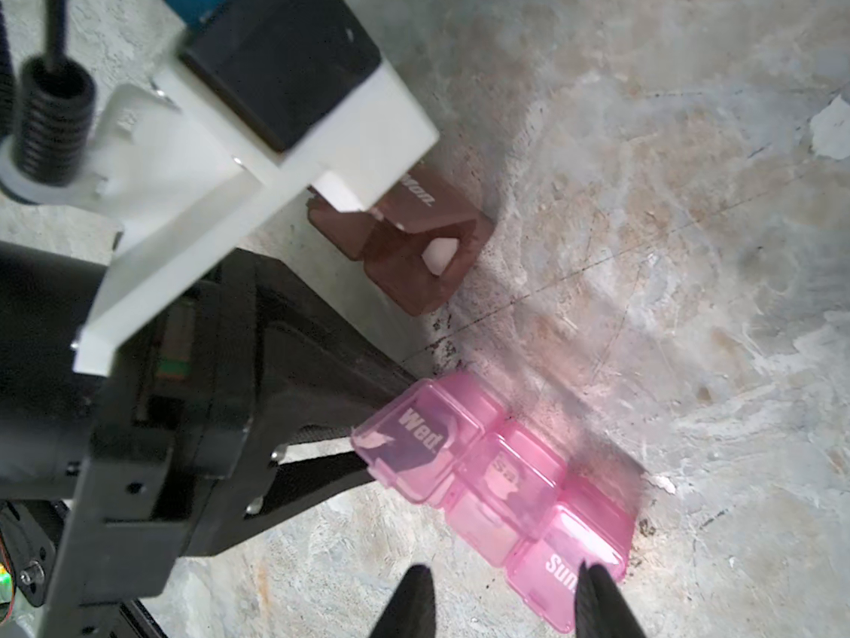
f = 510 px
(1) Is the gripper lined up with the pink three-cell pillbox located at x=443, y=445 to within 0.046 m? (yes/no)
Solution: yes
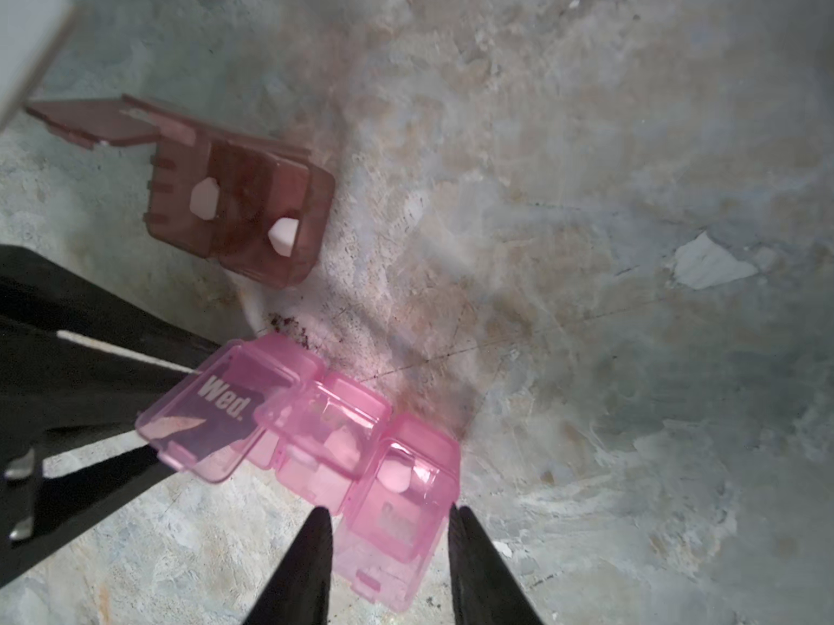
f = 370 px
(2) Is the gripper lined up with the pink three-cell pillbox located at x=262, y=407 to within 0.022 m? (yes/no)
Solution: no
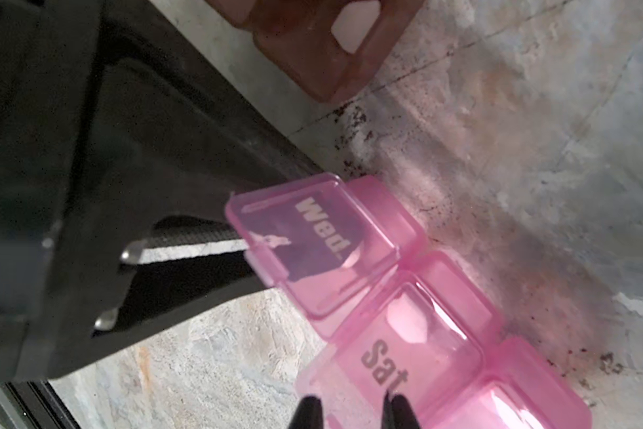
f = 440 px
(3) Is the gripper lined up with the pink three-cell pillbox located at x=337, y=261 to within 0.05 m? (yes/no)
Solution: yes
